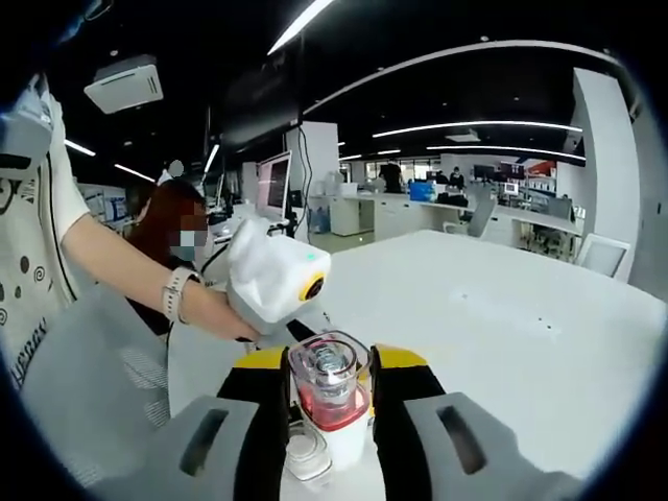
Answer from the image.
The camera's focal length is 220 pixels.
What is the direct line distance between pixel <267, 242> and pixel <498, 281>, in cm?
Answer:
61.6
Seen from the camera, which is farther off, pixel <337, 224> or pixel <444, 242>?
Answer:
pixel <337, 224>
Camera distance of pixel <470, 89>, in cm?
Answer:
231.8
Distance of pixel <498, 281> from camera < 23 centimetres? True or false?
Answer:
False.
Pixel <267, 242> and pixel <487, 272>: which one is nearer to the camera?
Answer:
pixel <267, 242>
